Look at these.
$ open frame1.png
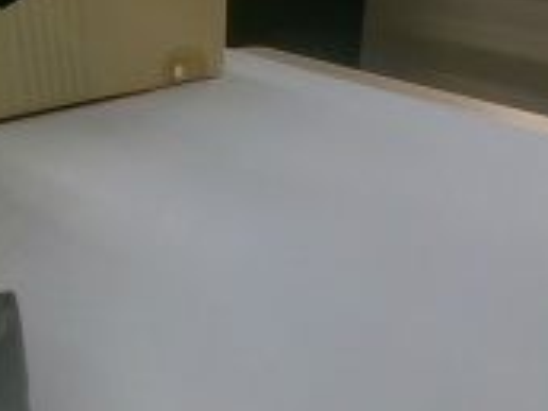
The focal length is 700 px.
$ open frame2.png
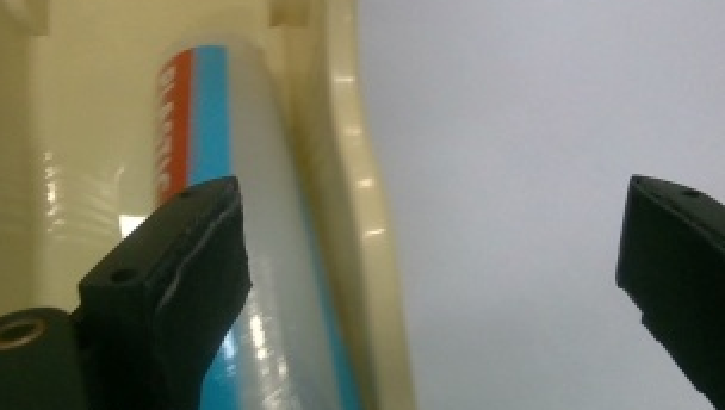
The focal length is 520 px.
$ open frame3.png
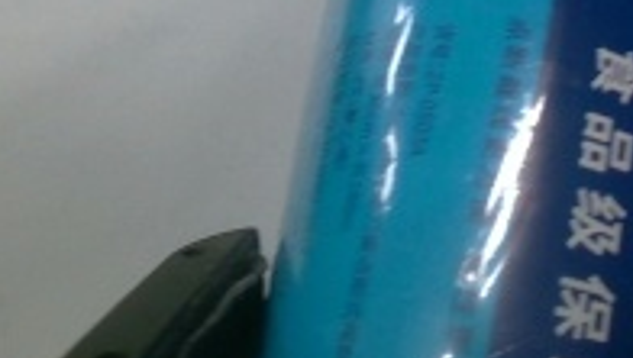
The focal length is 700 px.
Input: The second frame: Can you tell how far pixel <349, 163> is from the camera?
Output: Estimated at 0.156 m.
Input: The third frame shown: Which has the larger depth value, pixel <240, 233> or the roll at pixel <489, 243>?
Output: Pixel <240, 233> sits farther back.
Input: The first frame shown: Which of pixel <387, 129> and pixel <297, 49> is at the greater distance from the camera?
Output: Pixel <297, 49> is deeper.
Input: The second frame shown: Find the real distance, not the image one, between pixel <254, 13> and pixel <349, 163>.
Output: 0.194 m or so.
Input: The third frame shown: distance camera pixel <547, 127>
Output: The depth is 0.073 m.
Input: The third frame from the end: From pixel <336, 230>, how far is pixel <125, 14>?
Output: Around 0.279 m, point to point.
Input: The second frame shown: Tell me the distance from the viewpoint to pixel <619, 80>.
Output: About 0.343 m.
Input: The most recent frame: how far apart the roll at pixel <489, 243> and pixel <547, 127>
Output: They're about 0.014 m apart.
